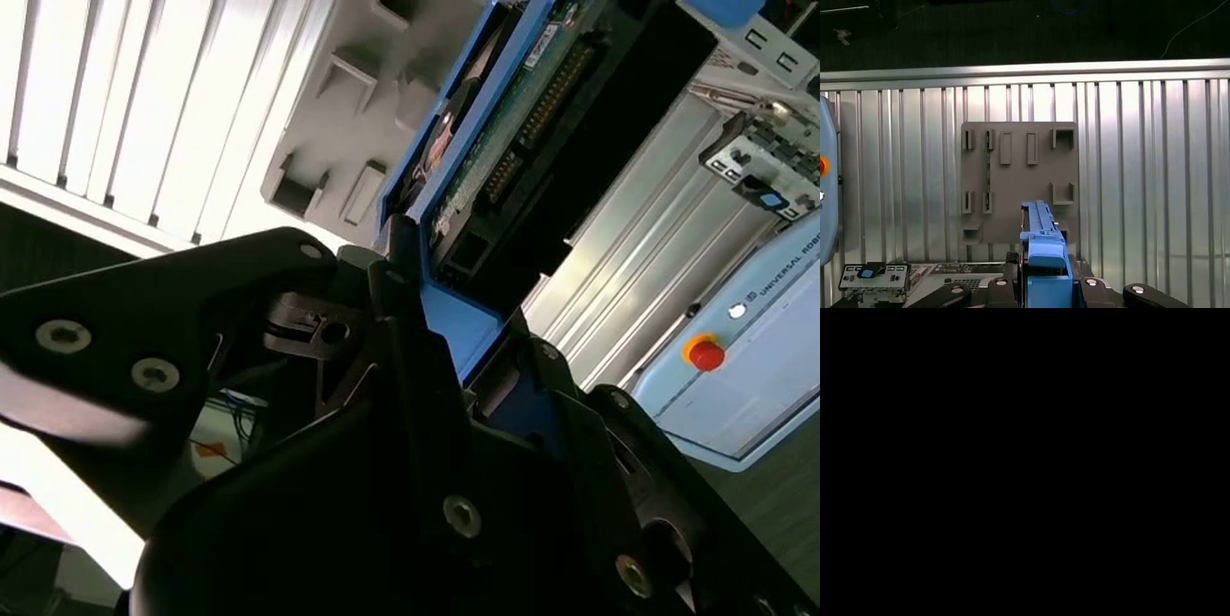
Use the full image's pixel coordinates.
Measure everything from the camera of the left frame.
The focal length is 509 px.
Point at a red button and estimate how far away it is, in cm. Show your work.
Pixel: (706, 353)
Opposite edges: (690, 340), (717, 367)
Apparent size = √((717 - 690)² + (367 - 340)²) = 38 px
Actual size ≈ 3.6 cm
Distance = focal length × actual size / apparent size = 509 × 3.6 / 38 = 48.2 cm
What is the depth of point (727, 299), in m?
0.472
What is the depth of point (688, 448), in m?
0.585
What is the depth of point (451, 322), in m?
0.133
